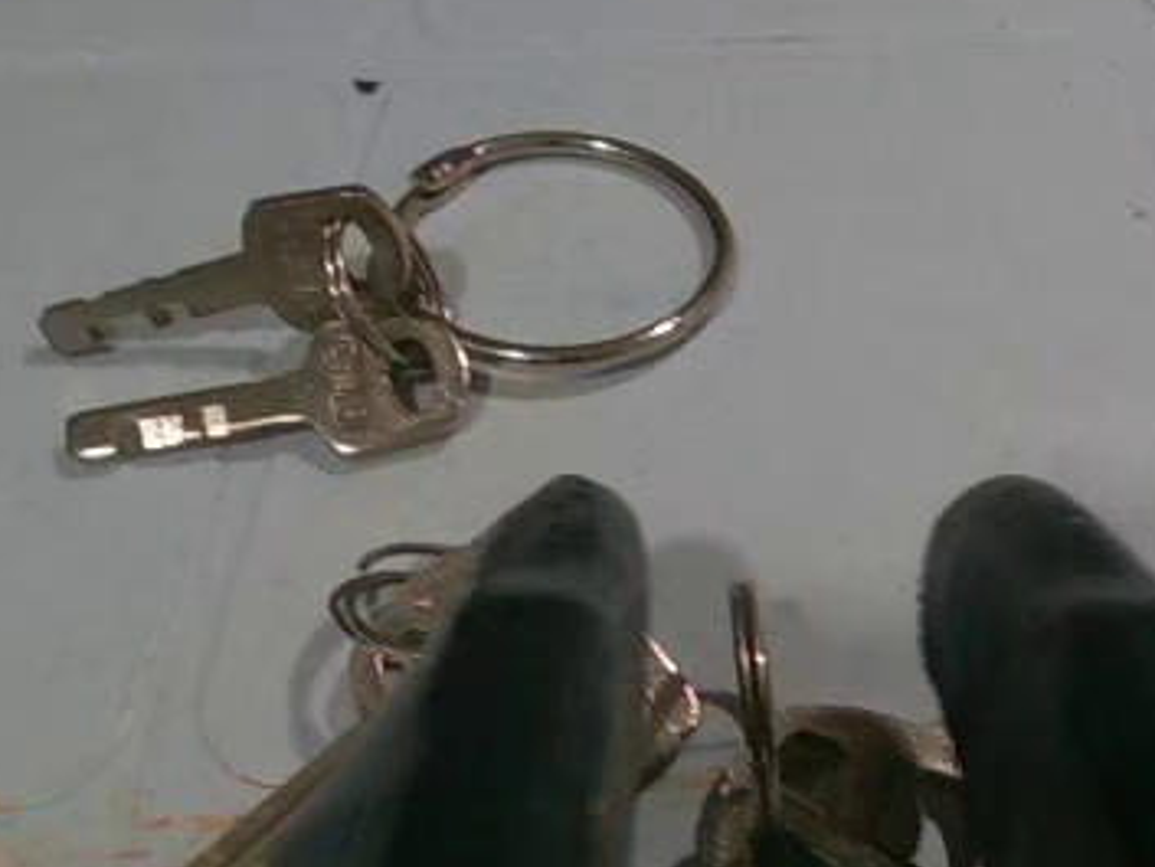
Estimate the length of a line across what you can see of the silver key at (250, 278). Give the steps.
Real size ~ 3.9 cm
Edges: (56, 352), (396, 223)
Apparent size = sqrt((396 - 56)**2 + (352 - 223)**2) = 364 px
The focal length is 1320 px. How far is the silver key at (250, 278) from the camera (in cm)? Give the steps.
Distance from the camera = focal length * real size / apparent size = 1320 * 3.9 / 364 = 14.1 cm
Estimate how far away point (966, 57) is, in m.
0.181
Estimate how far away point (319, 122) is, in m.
0.164
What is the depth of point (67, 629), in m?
0.122
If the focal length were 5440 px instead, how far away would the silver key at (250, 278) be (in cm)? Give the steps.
Distance from the camera = focal length * real size / apparent size = 5440 * 3.9 / 364 = 58.3 cm
